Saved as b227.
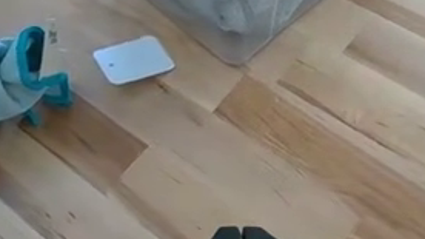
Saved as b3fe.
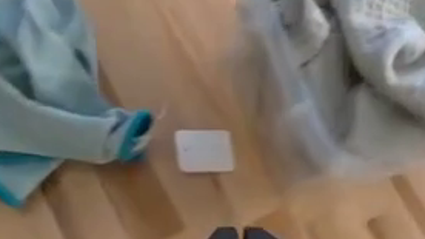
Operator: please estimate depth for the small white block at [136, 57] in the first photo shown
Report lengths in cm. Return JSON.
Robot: {"value_cm": 36.3}
